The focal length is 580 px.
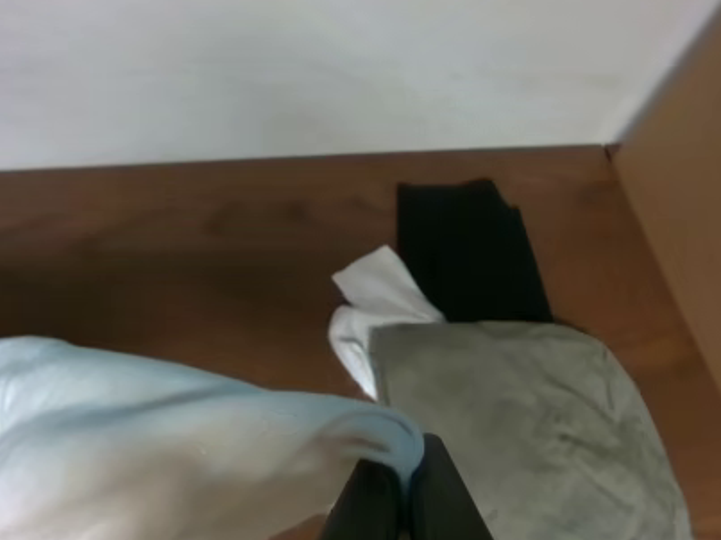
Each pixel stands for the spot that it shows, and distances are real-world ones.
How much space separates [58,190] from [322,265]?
11.94 inches

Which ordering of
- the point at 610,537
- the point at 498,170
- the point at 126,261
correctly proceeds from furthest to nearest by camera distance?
the point at 498,170
the point at 126,261
the point at 610,537

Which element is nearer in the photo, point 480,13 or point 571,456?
point 571,456

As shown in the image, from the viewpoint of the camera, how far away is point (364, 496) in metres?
0.073

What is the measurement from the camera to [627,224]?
761 mm

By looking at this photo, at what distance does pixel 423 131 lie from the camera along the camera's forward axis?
0.737 meters

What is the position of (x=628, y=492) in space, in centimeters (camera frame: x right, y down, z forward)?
(25.0, 20.8, 52.0)

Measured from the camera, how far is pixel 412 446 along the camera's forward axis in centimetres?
9.0

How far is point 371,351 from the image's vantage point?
588mm

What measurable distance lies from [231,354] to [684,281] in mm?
551

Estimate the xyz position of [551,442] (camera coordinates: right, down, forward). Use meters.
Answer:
(0.179, 0.161, 0.528)

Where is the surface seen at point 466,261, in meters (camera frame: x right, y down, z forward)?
(0.126, -0.009, 0.678)

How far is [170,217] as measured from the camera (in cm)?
67.0

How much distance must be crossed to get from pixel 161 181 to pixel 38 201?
128 millimetres

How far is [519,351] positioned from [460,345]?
0.202 feet

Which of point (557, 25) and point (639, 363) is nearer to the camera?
point (557, 25)

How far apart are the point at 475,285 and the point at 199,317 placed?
0.994 ft

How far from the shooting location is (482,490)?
502mm

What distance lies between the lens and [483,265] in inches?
26.71

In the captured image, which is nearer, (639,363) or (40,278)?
(40,278)

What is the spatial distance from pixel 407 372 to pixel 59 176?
0.449 meters

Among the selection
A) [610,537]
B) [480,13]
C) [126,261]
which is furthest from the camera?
[126,261]

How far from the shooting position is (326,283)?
0.656 meters
